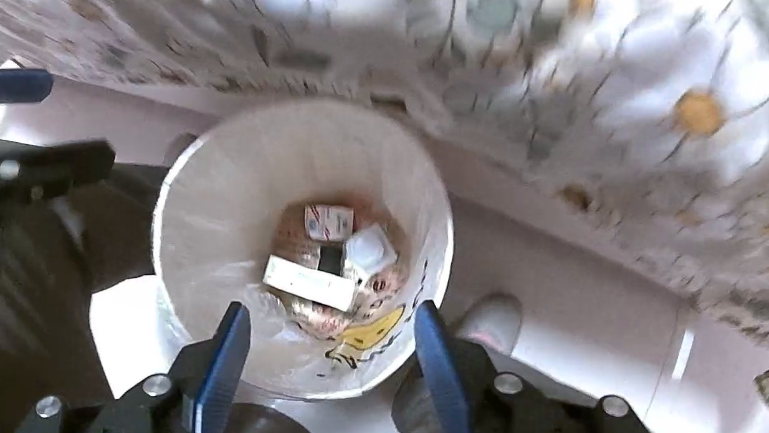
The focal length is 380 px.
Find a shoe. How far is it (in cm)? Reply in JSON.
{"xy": [491, 316], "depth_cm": 48.2}
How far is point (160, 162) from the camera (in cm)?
63.8
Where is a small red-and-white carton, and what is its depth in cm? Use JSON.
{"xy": [329, 222], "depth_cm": 51.9}
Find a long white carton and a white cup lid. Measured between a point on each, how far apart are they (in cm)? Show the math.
Long white carton: pixel (310, 284), depth ≈ 48.3 cm
White cup lid: pixel (369, 250), depth ≈ 51.0 cm
Offset across the image ≈ 8.8 cm
Depth offset = 51.0 - 48.3 = 2.7 cm
Straight-line distance = sqrt(offset across the image^2 + depth offset^2) = sqrt(8.8^2 + 2.7^2) = 9.2 cm
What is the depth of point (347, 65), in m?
0.175
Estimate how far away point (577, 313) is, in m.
0.490
